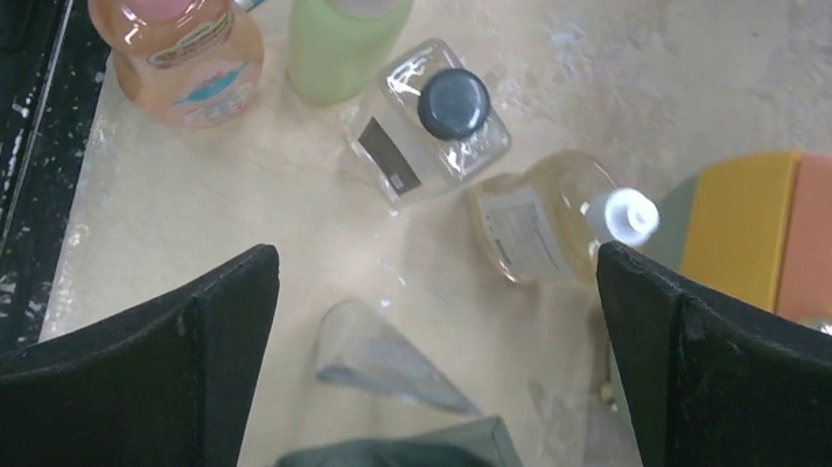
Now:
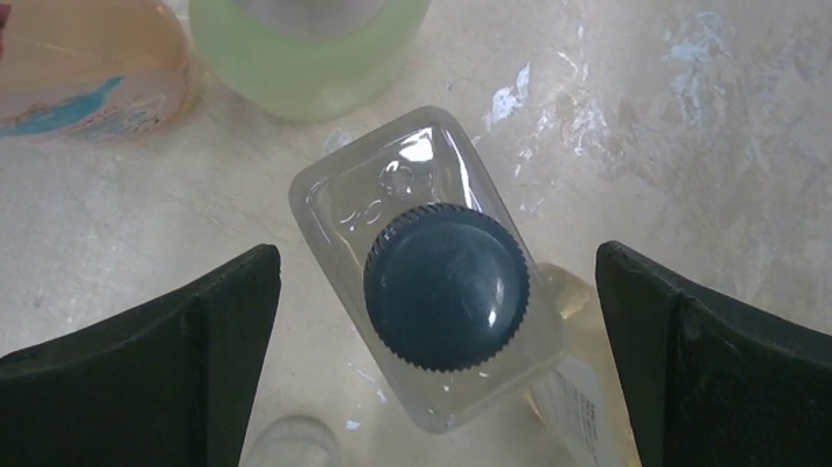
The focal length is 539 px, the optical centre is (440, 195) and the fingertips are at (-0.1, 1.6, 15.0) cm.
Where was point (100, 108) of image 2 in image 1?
[231, 84]
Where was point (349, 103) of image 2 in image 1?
[355, 85]
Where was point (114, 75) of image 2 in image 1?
[245, 60]
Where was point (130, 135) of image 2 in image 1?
[224, 117]
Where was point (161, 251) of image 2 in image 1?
[244, 198]
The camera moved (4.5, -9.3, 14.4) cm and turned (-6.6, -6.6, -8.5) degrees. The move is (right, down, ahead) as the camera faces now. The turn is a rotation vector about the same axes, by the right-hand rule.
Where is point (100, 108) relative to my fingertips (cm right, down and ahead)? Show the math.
Same point in image 1: (231, 84)
Lens distortion: small
Without the rotation = (231, 84) rotated by (6.6, 6.6, 8.5) degrees = (317, -3)
Shift in x = 317 − 100 = 217 px
Pixels from centre = 317 − 440 = -123 px
Depth = (focal length × move right − pixels from centre × move ahead) / shift = (539 × 4.5 − (-123) × 14.4) / 217 = (2425.5 − (-1771.2)) / 217 = 4196.7 / 217 = 19.3 cm
Right of the camera ≈ -12.3 cm
Down from the camera ≈ -3.2 cm
From the fingertips = (right, down, depth) − fingertips = (-12.3, -3.2, 19.3) − (-0.1, 1.6, 15.0) = (-12.2, -4.8, 4.3) cm
Would closing now pinch that exact spot? no
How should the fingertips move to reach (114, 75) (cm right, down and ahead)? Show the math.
Same point in image 1: (245, 60)
Lens distortion: small
Without the rotation = (245, 60) rotated by (6.6, 6.6, 8.5) degrees = (333, -26)
Shift in x = 333 − 114 = 219 px
Pixels from centre = 333 − 440 = -107 px
Depth = (focal length × move right − pixels from centre × move ahead) / shift = (539 × 4.5 − (-107) × 14.4) / 219 = (2425.5 − (-1540.8)) / 219 = 3966.3 / 219 = 18.1 cm
Right of the camera ≈ -11.1 cm
Down from the camera ≈ -4.1 cm
From the fingertips = (right, down, depth) − fingertips = (-11.1, -4.1, 18.1) − (-0.1, 1.6, 15.0) = (-11.0, -5.7, 3.1) cm
Would closing now pinch that exact spot? no
